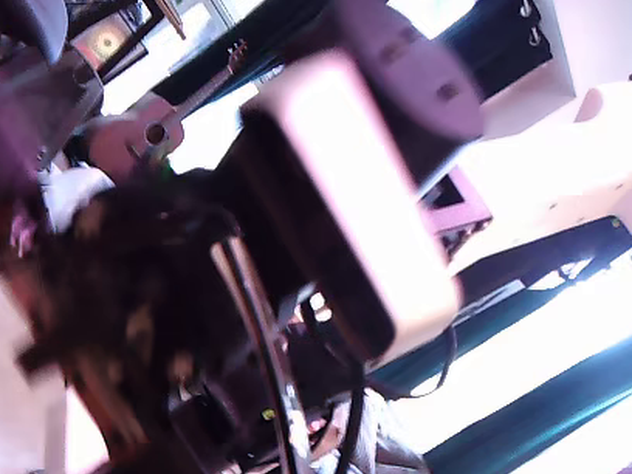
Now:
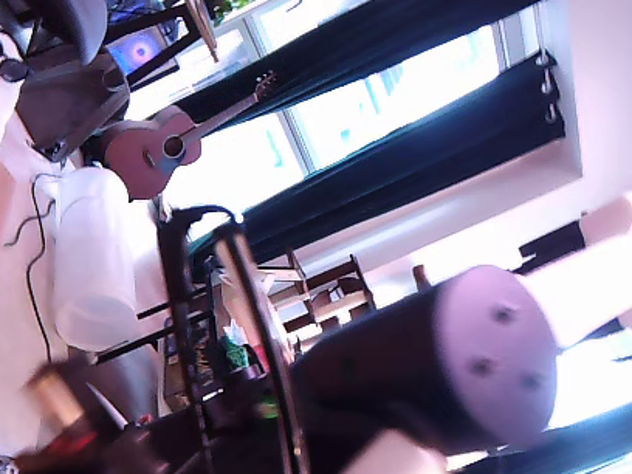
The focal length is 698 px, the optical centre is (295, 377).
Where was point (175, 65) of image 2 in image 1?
[144, 50]
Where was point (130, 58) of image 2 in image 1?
[98, 50]
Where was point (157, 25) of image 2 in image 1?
[118, 12]
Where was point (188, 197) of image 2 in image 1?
hidden
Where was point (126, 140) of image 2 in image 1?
[107, 135]
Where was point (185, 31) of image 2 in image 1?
[147, 14]
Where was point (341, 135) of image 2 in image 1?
hidden
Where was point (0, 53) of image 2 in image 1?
out of view
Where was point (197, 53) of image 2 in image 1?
[164, 34]
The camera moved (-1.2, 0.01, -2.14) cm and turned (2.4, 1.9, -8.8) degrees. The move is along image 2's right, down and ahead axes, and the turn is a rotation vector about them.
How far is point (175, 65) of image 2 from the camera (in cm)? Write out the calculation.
In image 1: (144, 50)
Lens distortion: small
With the camera's turn undone = (144, 50) rotated by (-2.4, -1.9, 8.8) degrees = (172, 62)
Shift in x = 172 - 175 = -3 px, too small to triangulate
Depth by eye: about 291.3 cm
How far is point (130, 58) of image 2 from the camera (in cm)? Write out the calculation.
In image 1: (98, 50)
Lens distortion: small
With the camera's turn undone = (98, 50) rotated by (-2.4, -1.9, 8.8) degrees = (127, 55)
Shift in x = 127 - 130 = -3 px, too small to triangulate
Depth by eye: about 278.7 cm
